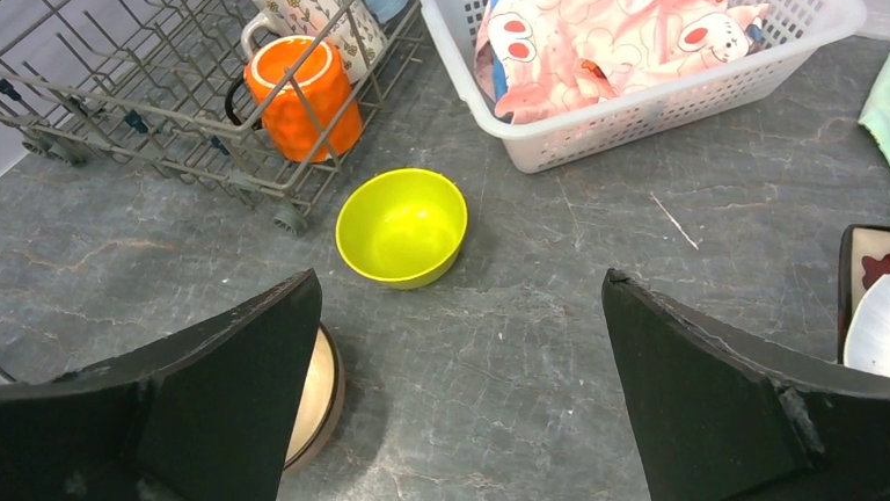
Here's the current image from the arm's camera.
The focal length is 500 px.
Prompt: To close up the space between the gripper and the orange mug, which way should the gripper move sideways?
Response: Left.

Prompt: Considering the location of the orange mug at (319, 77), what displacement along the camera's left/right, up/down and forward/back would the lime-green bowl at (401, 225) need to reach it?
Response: Left: 63 mm; up: 125 mm; back: 53 mm.

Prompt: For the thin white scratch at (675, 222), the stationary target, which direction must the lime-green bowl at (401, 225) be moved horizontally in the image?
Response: Right.

